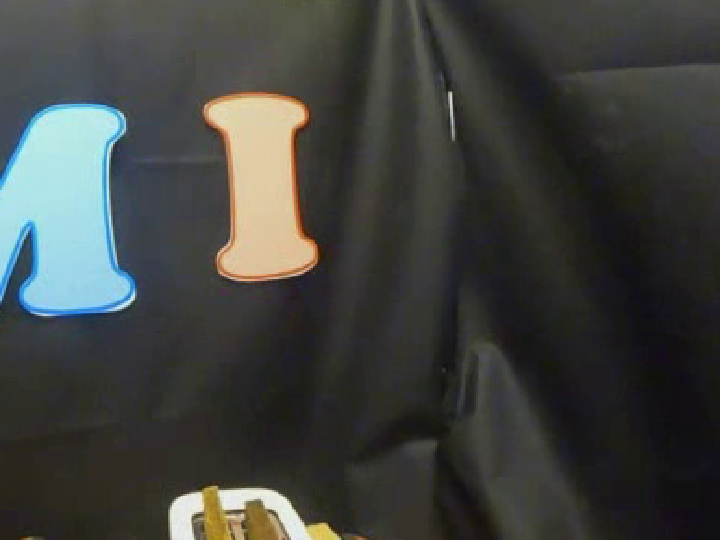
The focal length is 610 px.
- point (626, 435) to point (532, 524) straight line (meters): 0.21
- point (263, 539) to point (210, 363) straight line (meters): 0.40
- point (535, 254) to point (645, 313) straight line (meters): 0.21
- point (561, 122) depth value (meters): 0.84
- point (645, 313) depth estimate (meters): 0.74
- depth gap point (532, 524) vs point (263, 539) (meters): 0.36
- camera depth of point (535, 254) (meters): 0.88
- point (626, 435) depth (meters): 0.74
